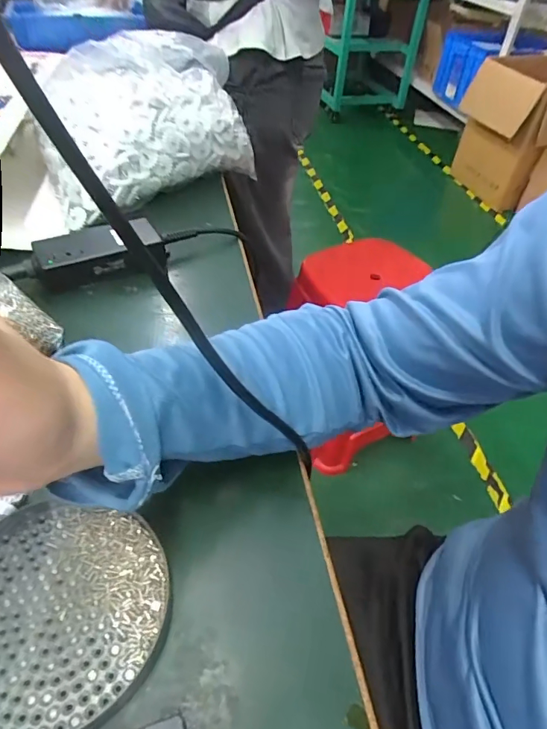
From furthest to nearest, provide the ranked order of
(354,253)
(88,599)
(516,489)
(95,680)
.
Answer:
(516,489)
(354,253)
(88,599)
(95,680)

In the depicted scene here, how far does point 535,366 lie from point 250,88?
65.2 centimetres

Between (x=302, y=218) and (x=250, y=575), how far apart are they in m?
1.869

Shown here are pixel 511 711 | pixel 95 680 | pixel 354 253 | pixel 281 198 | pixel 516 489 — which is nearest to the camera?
pixel 95 680

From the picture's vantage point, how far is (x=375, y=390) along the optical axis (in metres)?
0.313

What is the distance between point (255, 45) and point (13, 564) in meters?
0.763

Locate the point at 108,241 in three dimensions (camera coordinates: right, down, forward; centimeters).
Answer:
(-16.0, -11.9, 43.7)

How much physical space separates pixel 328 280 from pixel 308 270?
0.051 metres

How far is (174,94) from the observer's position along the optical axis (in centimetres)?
51.0

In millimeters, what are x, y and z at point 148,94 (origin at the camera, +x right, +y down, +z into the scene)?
(-137, -296, 494)

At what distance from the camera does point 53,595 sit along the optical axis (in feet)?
0.783

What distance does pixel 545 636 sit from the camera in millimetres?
270

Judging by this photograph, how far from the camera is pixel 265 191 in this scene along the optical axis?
35.57 inches

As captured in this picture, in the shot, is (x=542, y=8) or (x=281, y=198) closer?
(x=281, y=198)

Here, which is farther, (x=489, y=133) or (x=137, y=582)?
(x=489, y=133)

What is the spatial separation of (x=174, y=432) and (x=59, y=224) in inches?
15.19

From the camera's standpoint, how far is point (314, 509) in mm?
297

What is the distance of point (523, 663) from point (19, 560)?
1.005ft

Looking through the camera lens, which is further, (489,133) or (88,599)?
(489,133)

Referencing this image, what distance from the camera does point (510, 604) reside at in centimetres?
29.7

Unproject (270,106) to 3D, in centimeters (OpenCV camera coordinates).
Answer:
(-0.4, -42.5, 74.4)

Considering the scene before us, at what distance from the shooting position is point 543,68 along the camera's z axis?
7.024 ft

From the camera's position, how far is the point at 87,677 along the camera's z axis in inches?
8.52
